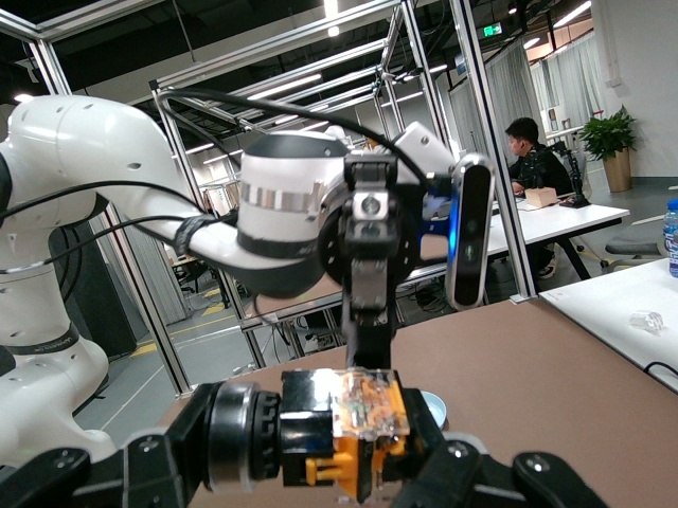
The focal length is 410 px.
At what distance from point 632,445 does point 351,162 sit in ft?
2.27

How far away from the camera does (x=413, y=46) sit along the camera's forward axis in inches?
69.08

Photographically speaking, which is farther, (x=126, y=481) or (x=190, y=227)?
(x=190, y=227)

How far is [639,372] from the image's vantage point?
0.79 metres

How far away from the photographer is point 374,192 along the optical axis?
228mm

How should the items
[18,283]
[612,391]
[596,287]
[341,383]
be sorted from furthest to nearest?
[596,287]
[612,391]
[18,283]
[341,383]

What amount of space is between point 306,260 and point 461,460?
0.27 m

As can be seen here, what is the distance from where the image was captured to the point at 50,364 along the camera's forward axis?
25.43 inches

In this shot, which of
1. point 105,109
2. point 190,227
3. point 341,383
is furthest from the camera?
point 105,109

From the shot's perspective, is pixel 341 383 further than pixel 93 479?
Yes

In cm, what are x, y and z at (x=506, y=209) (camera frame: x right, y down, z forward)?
(50.0, -14.2, 123.7)

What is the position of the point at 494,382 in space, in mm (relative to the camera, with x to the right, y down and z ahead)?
(336, 280, 900)

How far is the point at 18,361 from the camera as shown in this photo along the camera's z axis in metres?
0.63

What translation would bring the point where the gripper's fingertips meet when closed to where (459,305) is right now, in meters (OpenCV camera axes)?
(0.088, -0.027, 0.107)

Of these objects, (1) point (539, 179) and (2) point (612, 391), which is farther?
(1) point (539, 179)

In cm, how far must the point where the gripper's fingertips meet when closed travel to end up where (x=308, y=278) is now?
21.7

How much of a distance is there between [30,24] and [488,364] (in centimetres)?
148.8

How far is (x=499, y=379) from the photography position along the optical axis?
903 millimetres

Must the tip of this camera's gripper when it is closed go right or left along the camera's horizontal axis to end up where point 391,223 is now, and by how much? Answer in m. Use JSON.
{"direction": "right", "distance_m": 0.037}

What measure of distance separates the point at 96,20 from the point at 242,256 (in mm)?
1152

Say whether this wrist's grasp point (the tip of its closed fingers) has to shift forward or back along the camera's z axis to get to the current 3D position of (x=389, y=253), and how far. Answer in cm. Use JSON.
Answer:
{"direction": "forward", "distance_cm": 4.8}

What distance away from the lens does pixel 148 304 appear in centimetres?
125.3

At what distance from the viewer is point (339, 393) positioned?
0.458 ft

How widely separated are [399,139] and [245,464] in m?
0.25

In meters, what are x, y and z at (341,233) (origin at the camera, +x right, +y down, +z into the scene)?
(0.000, -0.013, 0.237)

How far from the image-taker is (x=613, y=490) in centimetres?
57.3

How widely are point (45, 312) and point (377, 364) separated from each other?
23.99 inches
